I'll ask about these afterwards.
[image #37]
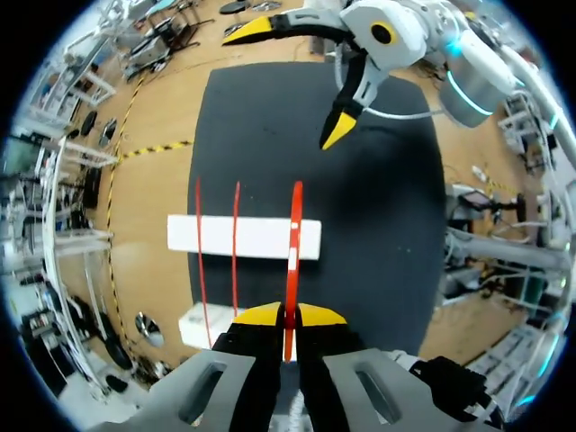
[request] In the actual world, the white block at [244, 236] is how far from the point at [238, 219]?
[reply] 0.029 m
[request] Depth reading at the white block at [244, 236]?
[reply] 0.302 m
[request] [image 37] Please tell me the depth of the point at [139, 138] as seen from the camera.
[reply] 1.171 m
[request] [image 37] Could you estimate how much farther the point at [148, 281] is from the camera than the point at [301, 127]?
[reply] 0.786 m
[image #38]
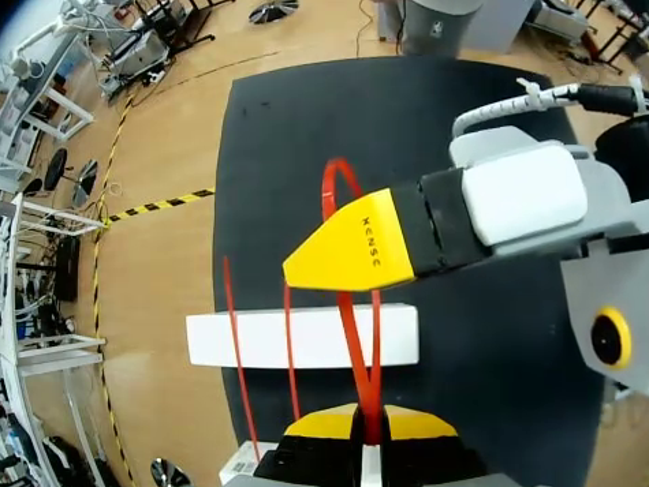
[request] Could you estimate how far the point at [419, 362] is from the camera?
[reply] 0.373 m
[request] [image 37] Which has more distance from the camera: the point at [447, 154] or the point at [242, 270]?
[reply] the point at [447, 154]
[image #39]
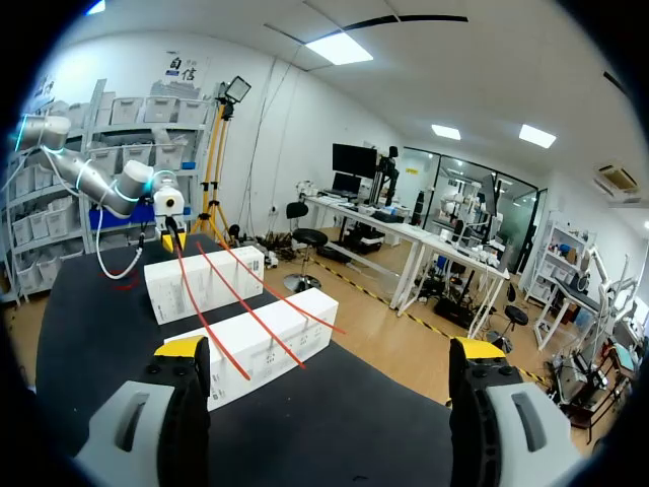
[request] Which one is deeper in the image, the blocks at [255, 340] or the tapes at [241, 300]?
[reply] the tapes
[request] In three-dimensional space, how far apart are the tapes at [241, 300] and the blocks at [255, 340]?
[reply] 0.082 m
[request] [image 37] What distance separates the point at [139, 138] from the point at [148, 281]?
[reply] 1.261 m
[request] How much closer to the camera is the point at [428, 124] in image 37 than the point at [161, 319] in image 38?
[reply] 0.898 m
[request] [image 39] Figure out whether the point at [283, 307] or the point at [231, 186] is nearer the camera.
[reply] the point at [283, 307]
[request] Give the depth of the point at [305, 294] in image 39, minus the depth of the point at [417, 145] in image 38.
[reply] -0.065 m
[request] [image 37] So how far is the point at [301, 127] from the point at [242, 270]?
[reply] 0.357 m
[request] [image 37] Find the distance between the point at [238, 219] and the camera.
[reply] 0.302 m
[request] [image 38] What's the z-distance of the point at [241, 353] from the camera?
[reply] 0.307 m
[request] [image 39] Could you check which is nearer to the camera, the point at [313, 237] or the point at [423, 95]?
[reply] the point at [313, 237]
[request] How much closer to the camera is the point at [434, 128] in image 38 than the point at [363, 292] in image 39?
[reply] 1.729 m
